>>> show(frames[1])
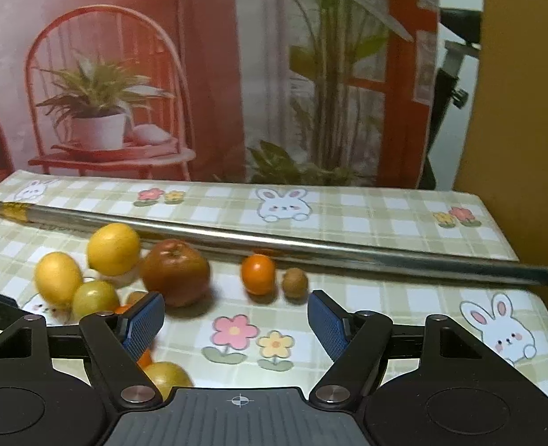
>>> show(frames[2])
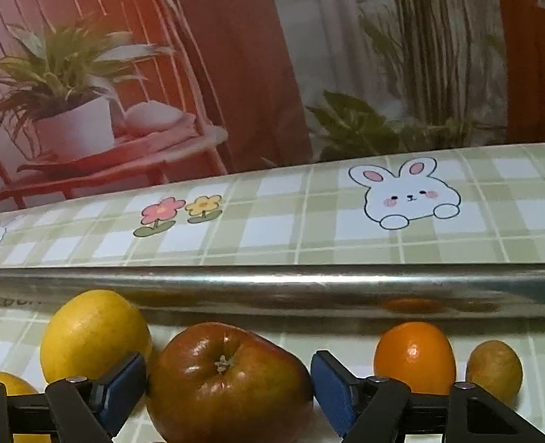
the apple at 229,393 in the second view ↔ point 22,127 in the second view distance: 24.3 inches
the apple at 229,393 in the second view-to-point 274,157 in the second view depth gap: 18.0 inches
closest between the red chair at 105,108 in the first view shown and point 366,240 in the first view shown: point 366,240 in the first view shown
